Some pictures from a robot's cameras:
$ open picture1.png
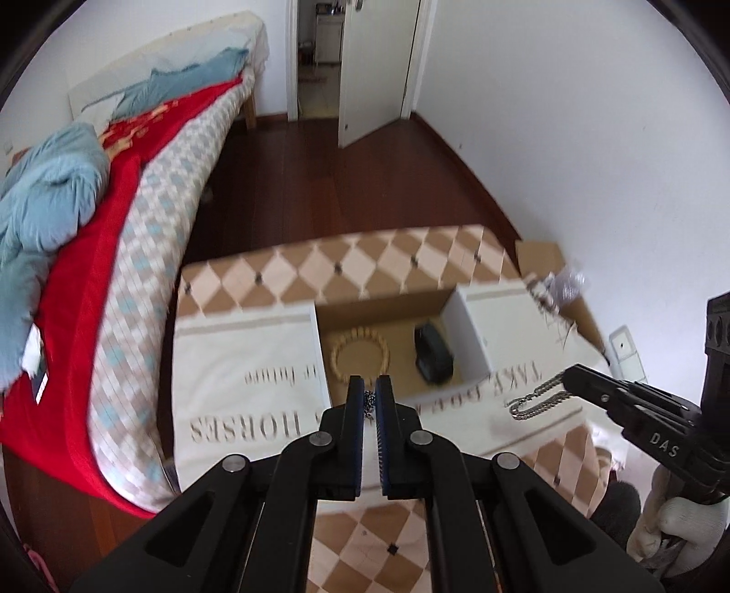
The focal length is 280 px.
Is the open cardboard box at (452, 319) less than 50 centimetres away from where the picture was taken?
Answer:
Yes.
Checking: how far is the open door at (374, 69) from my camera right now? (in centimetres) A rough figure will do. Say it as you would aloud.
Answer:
One hundred nineteen centimetres.
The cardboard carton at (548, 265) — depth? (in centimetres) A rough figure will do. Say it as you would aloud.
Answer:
Eighty centimetres.
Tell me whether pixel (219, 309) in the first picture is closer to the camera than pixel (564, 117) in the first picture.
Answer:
Yes.
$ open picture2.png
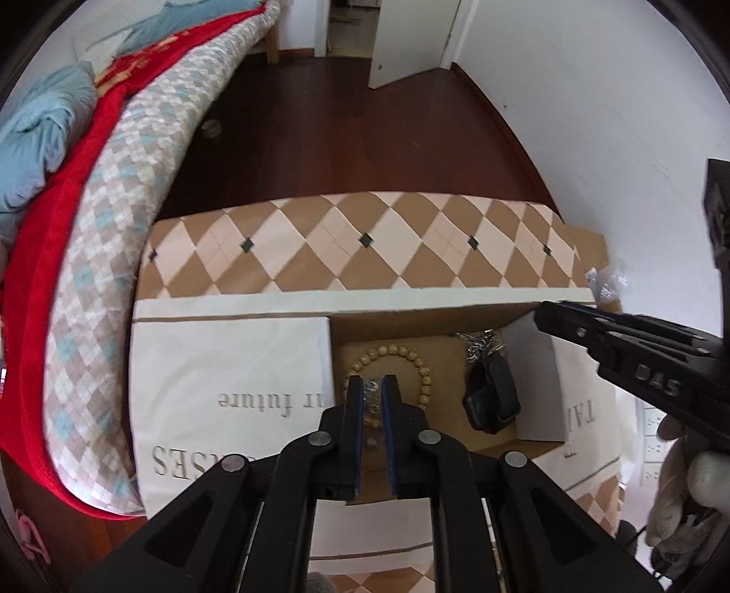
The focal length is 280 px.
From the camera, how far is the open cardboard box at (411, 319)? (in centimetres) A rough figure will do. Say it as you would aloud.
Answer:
Twenty centimetres.
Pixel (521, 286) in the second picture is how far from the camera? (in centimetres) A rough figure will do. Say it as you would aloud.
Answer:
Twenty-eight centimetres.
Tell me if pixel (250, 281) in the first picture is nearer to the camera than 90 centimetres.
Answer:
Yes.
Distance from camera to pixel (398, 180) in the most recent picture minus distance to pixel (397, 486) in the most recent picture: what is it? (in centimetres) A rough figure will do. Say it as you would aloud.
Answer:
Eighty-four centimetres.
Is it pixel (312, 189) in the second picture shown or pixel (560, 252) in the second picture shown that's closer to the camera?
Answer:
Pixel (560, 252) in the second picture shown.
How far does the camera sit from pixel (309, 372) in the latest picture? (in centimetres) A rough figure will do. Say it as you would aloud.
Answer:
Twenty-three centimetres.
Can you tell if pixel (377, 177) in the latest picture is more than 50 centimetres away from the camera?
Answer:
Yes.
